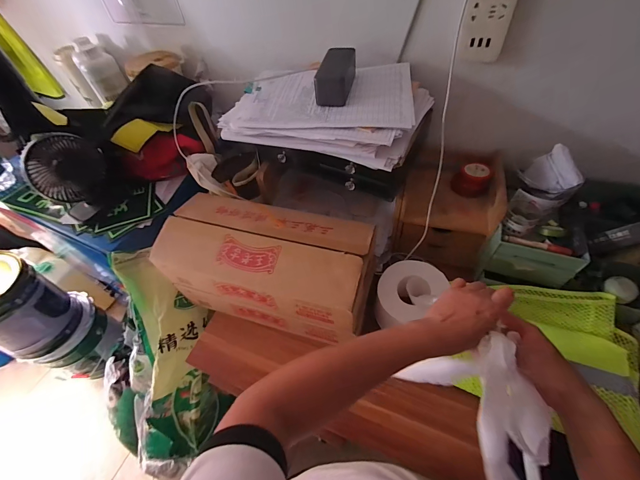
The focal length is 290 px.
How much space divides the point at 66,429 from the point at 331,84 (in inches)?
68.64

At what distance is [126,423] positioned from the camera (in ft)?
3.25

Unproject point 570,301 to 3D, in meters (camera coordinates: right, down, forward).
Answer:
(0.471, 0.116, 0.548)

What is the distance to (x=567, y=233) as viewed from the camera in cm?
53.7

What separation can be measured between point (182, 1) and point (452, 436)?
104.5 cm

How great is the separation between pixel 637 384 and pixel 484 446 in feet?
1.09

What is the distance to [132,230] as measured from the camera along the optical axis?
64.5 cm

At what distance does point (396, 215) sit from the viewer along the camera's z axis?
1.986ft

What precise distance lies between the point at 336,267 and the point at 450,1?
46.5 centimetres

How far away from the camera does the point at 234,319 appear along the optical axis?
644mm

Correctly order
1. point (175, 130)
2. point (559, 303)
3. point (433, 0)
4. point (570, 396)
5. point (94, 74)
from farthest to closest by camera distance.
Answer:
1. point (94, 74)
2. point (175, 130)
3. point (559, 303)
4. point (433, 0)
5. point (570, 396)

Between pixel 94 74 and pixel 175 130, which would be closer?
pixel 175 130

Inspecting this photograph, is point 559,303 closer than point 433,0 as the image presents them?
No

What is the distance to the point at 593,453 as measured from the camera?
30.3 cm

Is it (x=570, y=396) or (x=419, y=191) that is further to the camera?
(x=419, y=191)

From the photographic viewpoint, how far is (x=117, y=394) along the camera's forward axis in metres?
0.97

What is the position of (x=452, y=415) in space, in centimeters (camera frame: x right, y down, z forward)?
(23.2, 30.7, 51.2)

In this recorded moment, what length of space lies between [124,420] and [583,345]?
129.7 centimetres

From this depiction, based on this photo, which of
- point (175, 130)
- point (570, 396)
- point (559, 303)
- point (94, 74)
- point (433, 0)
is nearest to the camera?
point (570, 396)

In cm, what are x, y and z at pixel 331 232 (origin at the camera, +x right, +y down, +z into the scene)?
(2.2, -1.3, 53.0)

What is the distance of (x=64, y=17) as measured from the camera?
32.87 inches

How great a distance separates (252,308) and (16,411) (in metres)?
1.48

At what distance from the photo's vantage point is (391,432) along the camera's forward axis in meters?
0.51
